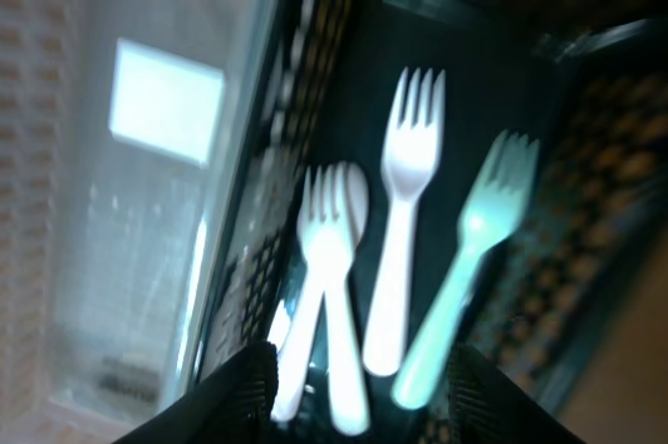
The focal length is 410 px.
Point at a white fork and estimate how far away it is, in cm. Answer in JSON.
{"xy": [412, 142], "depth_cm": 18.7}
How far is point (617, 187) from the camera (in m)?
0.13
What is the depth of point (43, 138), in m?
0.19
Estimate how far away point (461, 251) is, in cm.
20.0
